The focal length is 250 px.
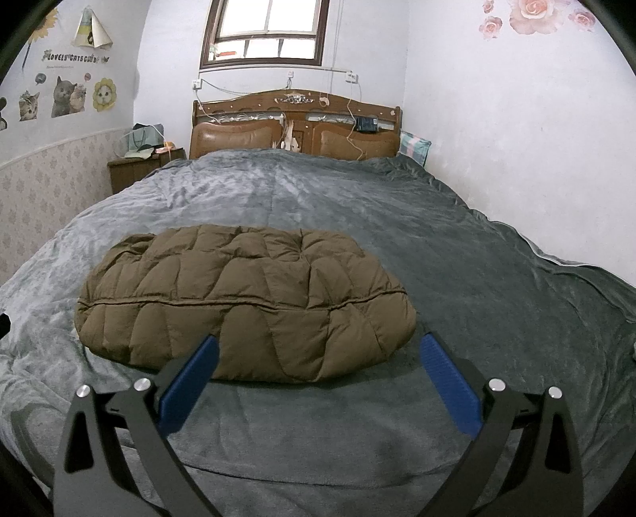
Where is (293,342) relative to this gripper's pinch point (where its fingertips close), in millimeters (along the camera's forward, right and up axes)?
(127, -28, -52)

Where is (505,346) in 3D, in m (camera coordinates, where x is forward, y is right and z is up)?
(0.326, 0.333, -0.153)

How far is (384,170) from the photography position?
1543 millimetres

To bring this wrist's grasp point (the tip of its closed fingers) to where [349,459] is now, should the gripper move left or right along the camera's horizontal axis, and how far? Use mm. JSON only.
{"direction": "right", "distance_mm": 29}

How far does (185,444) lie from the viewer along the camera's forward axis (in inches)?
6.50

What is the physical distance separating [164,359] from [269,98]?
213.8 centimetres

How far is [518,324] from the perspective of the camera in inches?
14.62

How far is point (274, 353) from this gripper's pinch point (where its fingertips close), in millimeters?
144

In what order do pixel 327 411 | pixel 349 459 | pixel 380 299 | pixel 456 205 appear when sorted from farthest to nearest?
pixel 456 205, pixel 380 299, pixel 327 411, pixel 349 459

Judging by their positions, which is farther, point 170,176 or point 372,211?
point 170,176

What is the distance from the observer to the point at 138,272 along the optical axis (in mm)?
275

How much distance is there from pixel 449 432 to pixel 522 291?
1.569 ft

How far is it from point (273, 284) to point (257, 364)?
0.099 m

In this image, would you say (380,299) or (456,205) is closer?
(380,299)

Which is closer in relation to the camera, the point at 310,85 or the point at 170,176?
the point at 170,176

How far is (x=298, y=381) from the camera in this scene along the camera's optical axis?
0.255 meters

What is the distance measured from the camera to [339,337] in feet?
0.864

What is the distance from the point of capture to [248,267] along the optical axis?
0.312 meters

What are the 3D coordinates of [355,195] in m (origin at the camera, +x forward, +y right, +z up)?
(1.006, 0.156, 0.277)

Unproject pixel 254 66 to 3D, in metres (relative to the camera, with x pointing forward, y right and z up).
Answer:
(1.587, -0.563, 1.690)

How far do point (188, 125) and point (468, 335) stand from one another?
2.458 metres

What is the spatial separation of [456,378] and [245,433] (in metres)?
0.219

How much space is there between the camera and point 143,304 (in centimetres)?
24.4

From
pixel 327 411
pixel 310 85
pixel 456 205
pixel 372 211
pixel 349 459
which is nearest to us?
pixel 349 459

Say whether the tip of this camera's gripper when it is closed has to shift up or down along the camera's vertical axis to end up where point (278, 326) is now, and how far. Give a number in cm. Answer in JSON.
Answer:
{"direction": "down", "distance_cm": 3.5}

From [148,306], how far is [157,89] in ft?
8.243

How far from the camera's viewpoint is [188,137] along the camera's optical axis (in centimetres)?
182.6
